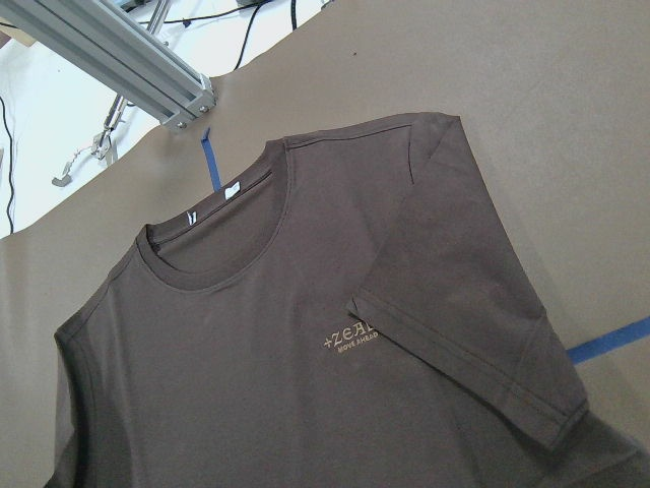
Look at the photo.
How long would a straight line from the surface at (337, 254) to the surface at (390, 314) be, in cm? It comes to 7.2 cm.
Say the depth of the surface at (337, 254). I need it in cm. Somewhere near 39.9 cm.
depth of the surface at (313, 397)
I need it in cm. It's about 37.1 cm away.
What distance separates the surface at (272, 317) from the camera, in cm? Roughly 41.0 cm.
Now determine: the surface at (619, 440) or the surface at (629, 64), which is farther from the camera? The surface at (629, 64) is farther.
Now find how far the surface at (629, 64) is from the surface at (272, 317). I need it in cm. 33.5 cm or so.
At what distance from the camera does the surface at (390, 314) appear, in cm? Roughly 35.8 cm.
